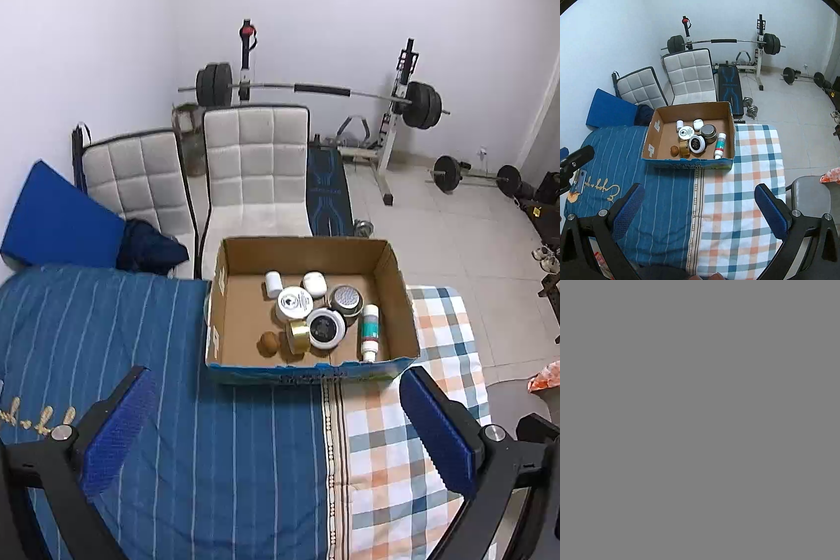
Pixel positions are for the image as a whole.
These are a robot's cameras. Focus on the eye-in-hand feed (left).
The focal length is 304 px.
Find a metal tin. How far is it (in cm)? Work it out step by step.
Position in the image: (346, 299)
Opposite edges: (331, 292), (360, 308)
Apparent span = √((360 - 331)² + (308 - 292)²) = 33 px
True span ≈ 6.1 cm
Distance from the camera = focal length · true span / apparent span = 304 · 6.1 / 33 = 56.2 cm
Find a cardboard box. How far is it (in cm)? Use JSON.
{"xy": [396, 290], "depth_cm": 53.2}
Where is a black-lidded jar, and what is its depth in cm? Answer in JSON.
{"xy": [326, 328], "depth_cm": 52.3}
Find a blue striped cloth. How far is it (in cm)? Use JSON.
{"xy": [100, 340], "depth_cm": 53.4}
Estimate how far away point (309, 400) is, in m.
0.494
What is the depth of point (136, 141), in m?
0.860
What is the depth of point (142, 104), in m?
1.255
